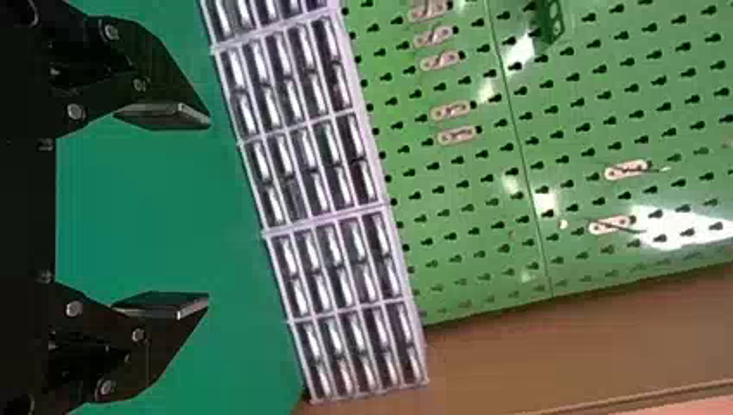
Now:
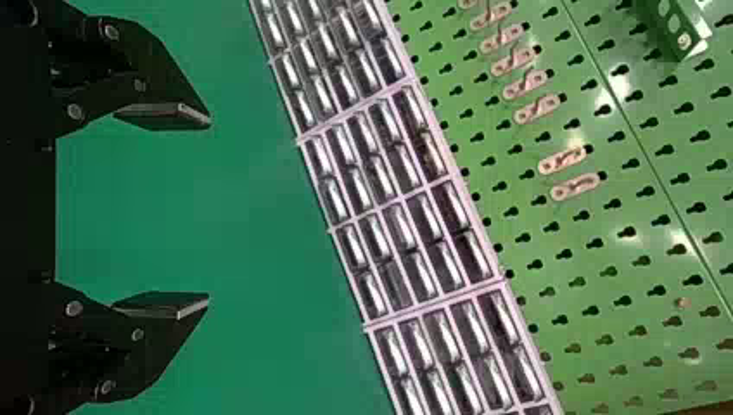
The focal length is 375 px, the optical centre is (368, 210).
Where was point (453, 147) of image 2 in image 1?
[363, 82]
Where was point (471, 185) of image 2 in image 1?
[372, 121]
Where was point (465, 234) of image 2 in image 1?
[360, 162]
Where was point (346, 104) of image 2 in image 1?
[265, 21]
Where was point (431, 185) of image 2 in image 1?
[336, 115]
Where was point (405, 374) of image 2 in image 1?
[295, 275]
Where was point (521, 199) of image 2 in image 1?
[413, 139]
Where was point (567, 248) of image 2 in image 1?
[442, 185]
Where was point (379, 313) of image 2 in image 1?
[277, 223]
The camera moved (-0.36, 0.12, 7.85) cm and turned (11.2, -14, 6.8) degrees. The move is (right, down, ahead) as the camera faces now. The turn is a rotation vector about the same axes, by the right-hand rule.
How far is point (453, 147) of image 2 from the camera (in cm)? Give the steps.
In image 1: (363, 82)
Lens distortion: small
Without the rotation = (363, 82) rotated by (-11.2, 14, -6.8) degrees = (444, 154)
Parallax in x = 444 - 453 = -9 px, too small to triangulate
Depth by eye ≈ 70.9 cm
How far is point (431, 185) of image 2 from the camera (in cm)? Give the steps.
In image 1: (336, 115)
Lens distortion: small
Without the rotation = (336, 115) rotated by (-11.2, 14, -6.8) degrees = (421, 189)
Parallax in x = 421 - 431 = -10 px
Pixels from centre = 421 - 368 = 53 px
Depth = (focal length · move right - pixels from centre · move ahead) / parallax = (375 · (-0.36) - 53 · 7.85) / (-10) = (-135 - 416.05) / (-10) = -551.05 / (-10) = 55.1 cm
